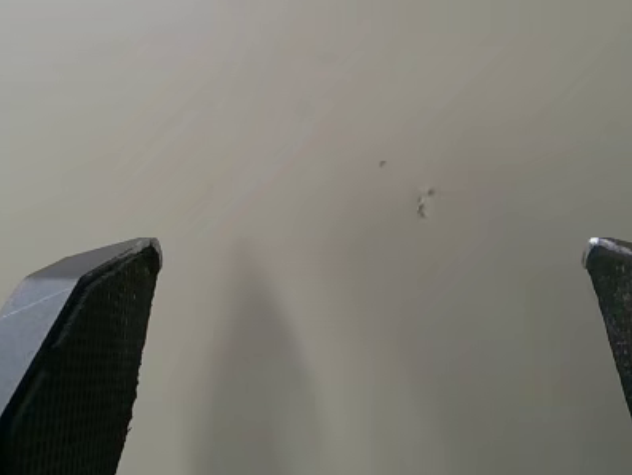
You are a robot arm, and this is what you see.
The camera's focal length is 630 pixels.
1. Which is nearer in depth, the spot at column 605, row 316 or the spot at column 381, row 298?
the spot at column 605, row 316
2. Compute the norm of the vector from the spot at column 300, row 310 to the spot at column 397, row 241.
2.4 cm
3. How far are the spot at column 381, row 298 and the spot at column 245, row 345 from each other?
2.8 cm
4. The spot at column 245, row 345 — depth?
12.1 cm
